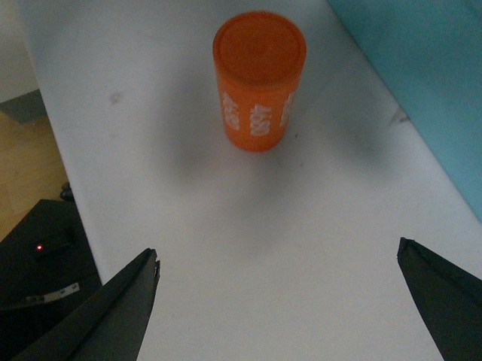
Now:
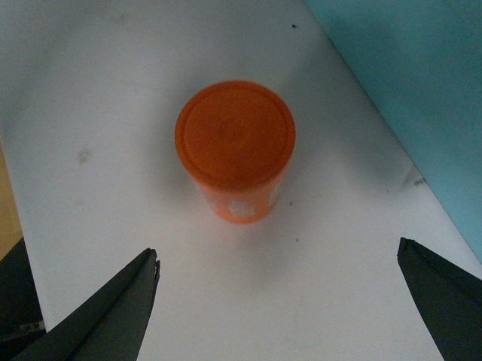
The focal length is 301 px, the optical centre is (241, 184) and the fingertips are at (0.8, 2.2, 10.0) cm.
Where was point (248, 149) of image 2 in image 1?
[270, 59]
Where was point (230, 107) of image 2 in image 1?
[255, 30]
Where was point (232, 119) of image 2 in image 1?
[257, 38]
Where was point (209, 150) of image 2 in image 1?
[240, 59]
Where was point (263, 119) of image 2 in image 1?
[282, 38]
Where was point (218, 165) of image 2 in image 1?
[247, 70]
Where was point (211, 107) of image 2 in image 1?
[241, 29]
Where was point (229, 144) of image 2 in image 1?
[255, 56]
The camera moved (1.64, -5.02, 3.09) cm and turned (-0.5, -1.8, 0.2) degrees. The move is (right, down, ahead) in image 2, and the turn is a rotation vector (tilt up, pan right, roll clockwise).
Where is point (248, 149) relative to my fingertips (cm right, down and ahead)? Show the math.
In image 1: (270, 59)
Lens distortion: small
With the camera's turn undone = (270, 59) rotated by (0.5, 1.8, -0.2) degrees = (279, 55)
Parallax in y = 55 − 149 = -94 px
Pixels from centre = 55 − 184 = -129 px
Depth = (focal length × move down − pixels from centre × move ahead) ÷ parallax = (301 × (-5.02) − (-129) × 3.09) ÷ (-94) = (-1511.02 − (-398.61)) ÷ (-94) = -1112.41 ÷ (-94) = 11.8 cm
Right of the camera = (x − centre x) × depth ÷ focal length = (248 − 241) × 11.8 ÷ 301 = 0.3 cm
Down from the camera = (y − centre y) × depth ÷ focal length = (149 − 184) × 11.8 ÷ 301 = -1.4 cm
From the fingertips = (right, down, depth) − fingertips = (0.3, -1.4, 11.8) − (0.8, 2.2, 10.0) = (-0.5, -3.6, 1.8) cm
Would the fingertips close on that exact spot? no
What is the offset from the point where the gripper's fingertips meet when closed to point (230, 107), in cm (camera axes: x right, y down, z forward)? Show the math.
In image 1: (255, 30)
Lens distortion: small
With the camera's turn undone = (255, 30) rotated by (0.5, 1.8, -0.2) degrees = (264, 26)
Parallax in y = 26 − 107 = -81 px
Pixels from centre = 26 − 184 = -158 px
Depth = (focal length × move down − pixels from centre × move ahead) ÷ parallax = (301 × (-5.02) − (-158) × 3.09) ÷ (-81) = (-1511.02 − (-488.22)) ÷ (-81) = -1022.8 ÷ (-81) = 12.6 cm
Right of the camera = (x − centre x) × depth ÷ focal length = (230 − 241) × 12.6 ÷ 301 = -0.5 cm
Down from the camera = (y − centre y) × depth ÷ focal length = (107 − 184) × 12.6 ÷ 301 = -3.2 cm
From the fingertips = (right, down, depth) − fingertips = (-0.5, -3.2, 12.6) − (0.8, 2.2, 10.0) = (-1.3, -5.4, 2.6) cm
Would the fingertips close on that exact spot? no
